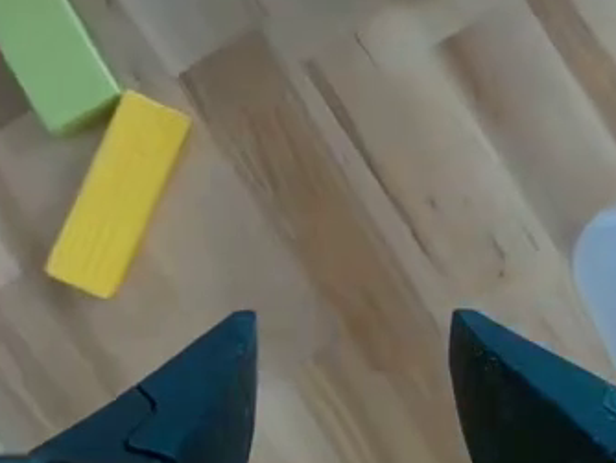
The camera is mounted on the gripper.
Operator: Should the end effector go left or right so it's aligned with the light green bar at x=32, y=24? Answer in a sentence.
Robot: With the gripper as reference, the light green bar at x=32, y=24 sits to the left.
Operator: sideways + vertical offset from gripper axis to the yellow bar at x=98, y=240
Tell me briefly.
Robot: The gripper should go 8.5 cm left and 2.3 cm down.
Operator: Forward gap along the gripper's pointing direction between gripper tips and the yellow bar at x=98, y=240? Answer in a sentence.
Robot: Projected onto the approach axis, the distance from the fingertips to the yellow bar at x=98, y=240 comes to 10.5 cm.
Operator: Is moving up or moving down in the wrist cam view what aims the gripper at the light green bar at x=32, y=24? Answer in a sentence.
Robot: In image space, the end effector points at the light green bar at x=32, y=24 after moving up.
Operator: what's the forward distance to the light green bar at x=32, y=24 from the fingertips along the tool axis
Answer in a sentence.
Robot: The forward distance from the fingertips along the tool axis to the light green bar at x=32, y=24 is 12.9 cm.
